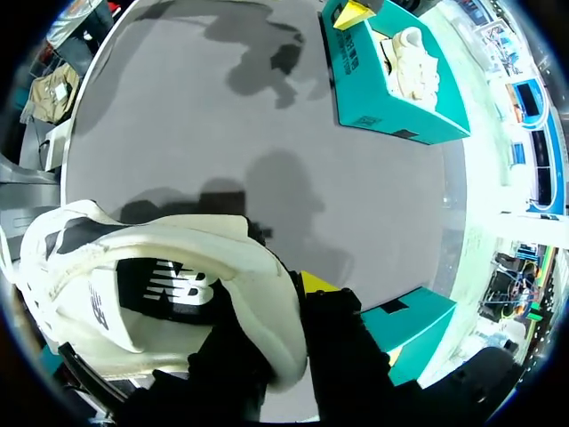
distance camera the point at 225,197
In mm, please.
Estimated at 283 mm.
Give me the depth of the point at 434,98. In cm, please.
The camera is 27.3 cm from the point at 434,98.
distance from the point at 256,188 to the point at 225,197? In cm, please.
Around 5.1 cm.
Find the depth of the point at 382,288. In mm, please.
It's roughly 365 mm from the lens.
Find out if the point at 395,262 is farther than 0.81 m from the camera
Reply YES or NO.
NO
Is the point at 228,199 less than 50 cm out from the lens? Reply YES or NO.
YES
